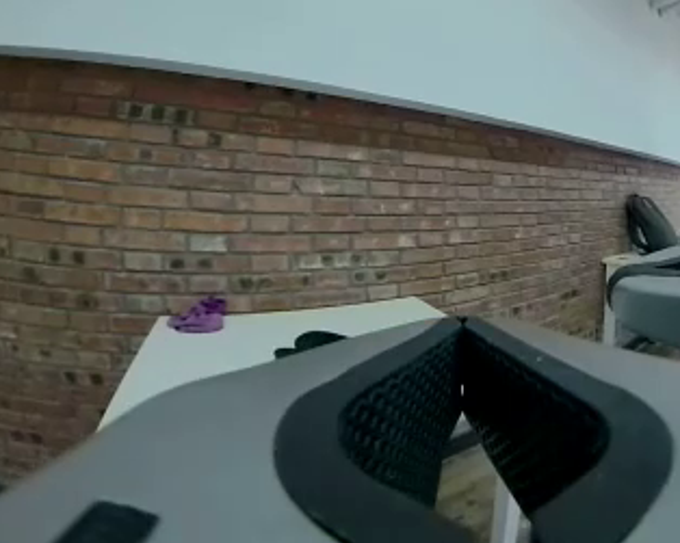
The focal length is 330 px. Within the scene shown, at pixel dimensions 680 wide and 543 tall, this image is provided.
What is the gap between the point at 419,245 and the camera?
118.4cm

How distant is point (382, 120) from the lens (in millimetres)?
1045

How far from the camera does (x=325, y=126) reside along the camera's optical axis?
1.00m

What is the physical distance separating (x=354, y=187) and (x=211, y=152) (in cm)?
45.0

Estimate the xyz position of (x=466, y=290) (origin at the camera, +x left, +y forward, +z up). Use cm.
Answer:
(-49.8, 128.7, -9.7)

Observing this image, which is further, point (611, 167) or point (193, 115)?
point (611, 167)

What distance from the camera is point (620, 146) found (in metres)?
1.27

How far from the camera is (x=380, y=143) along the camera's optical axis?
1.06 meters

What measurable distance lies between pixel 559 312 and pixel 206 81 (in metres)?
1.84

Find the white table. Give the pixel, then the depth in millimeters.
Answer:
[232, 358], 811 millimeters

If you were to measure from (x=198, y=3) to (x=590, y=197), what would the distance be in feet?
6.51

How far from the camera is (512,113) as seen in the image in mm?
1018

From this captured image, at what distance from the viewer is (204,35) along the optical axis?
28.56 inches

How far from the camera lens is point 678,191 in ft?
6.14

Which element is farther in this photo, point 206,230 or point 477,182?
point 477,182

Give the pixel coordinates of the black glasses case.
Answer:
(306,342)

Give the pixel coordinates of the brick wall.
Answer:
[92,195]

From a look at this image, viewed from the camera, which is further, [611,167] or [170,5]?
[611,167]

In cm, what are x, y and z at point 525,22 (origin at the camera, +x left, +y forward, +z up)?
(-73.0, 94.2, 103.5)

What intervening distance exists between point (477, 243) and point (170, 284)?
3.548 ft
